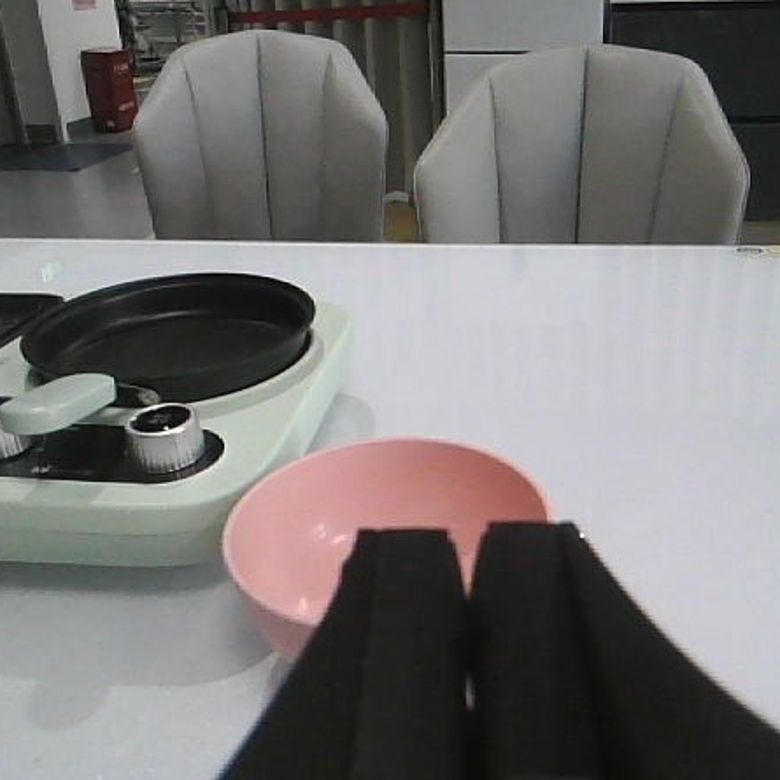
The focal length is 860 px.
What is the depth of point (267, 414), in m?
0.440
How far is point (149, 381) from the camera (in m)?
0.442
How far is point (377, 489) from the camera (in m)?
0.403
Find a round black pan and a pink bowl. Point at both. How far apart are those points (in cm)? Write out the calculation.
Round black pan: pixel (200, 335), depth ≈ 54.8 cm
Pink bowl: pixel (290, 531), depth ≈ 37.7 cm
Difference in the image plane ≈ 12.5 cm
Depth difference = 54.8 - 37.7 = 17.1 cm
Distance = √(difference in the image plane² + depth difference²) = √(12.5² + 17.1²) = 21.2 cm
